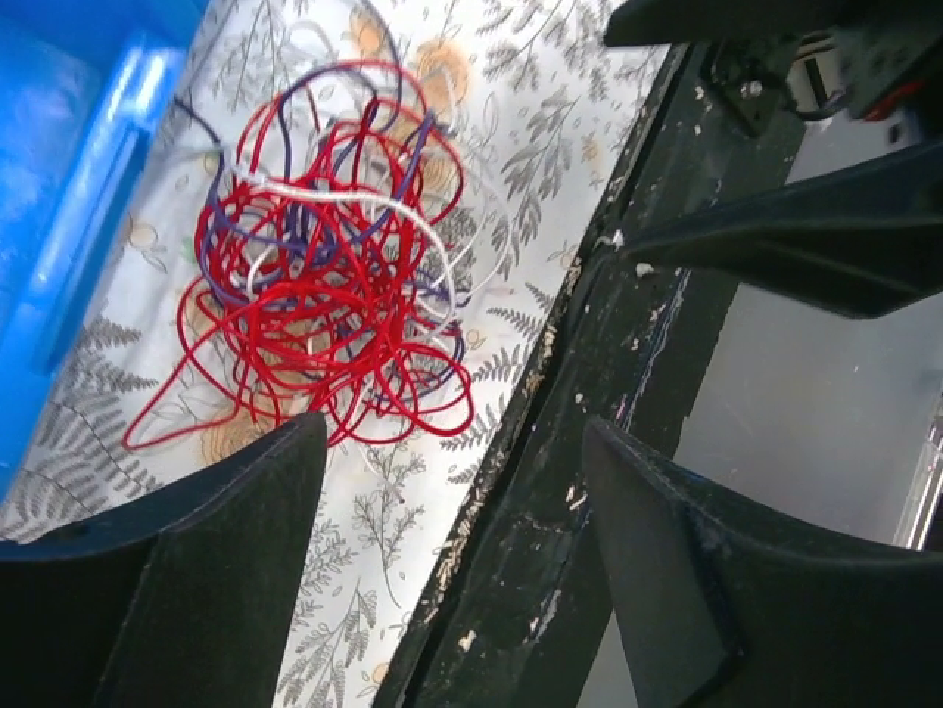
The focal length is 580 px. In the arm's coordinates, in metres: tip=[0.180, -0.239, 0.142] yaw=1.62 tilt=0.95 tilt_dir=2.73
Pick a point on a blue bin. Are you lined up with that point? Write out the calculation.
Blue bin: at (90, 67)
Going straight down, the gripper lands at: (313, 385)
Offset right in the image ~ -0.079 m
Offset up in the image ~ 0.114 m
Image right, in the arm's axes = (cos(yaw), sin(yaw)) = (cos(1.62), sin(1.62)) = (-0.049, 0.999)
Image up, in the arm's axes = (-sin(yaw), cos(yaw)) = (-0.999, -0.049)
Move = offset right * image right + offset up * image up = -0.079 * (-0.049, 0.999) + 0.114 * (-0.999, -0.049) = (-0.110, -0.085) m
Target = tip + move = (0.180, -0.239) + (-0.110, -0.085) = (0.070, -0.324) m
Distance to move = sqrt((-0.110)**2 + (-0.085)**2) = 0.139 m
Lined up (within 0.02 m)? 0.139 >= 0.02, so no
